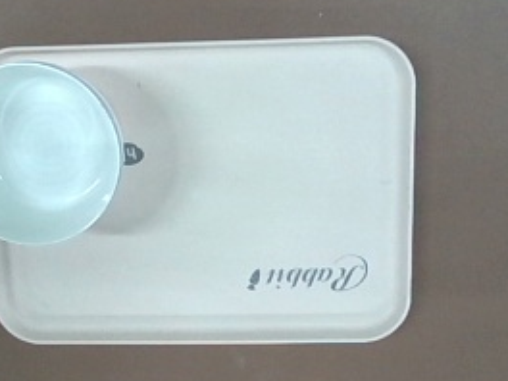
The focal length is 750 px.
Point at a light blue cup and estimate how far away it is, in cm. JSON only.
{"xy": [27, 137], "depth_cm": 52.1}
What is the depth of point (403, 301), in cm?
54.5
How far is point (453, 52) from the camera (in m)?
0.507
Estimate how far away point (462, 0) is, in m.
0.499
